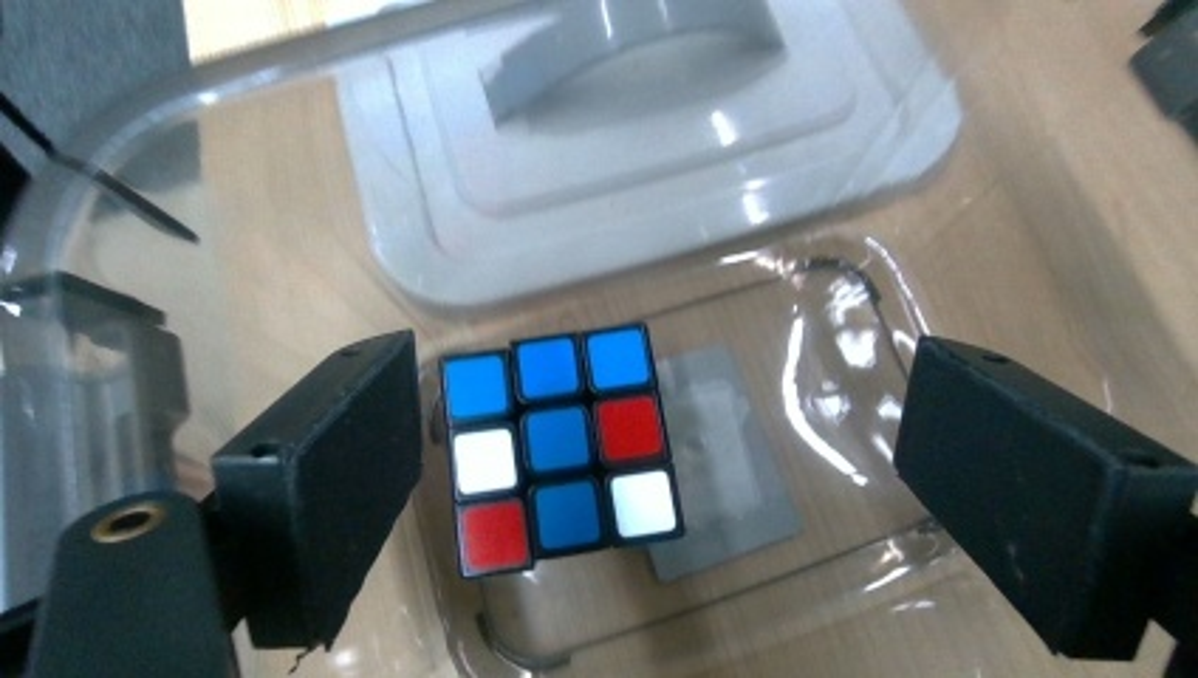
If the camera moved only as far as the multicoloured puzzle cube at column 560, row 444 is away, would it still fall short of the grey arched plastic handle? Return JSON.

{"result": "yes"}

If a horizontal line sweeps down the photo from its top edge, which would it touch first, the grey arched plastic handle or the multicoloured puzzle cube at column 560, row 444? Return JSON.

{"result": "the grey arched plastic handle"}

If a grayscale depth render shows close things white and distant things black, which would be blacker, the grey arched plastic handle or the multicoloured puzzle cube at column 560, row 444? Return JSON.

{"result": "the grey arched plastic handle"}

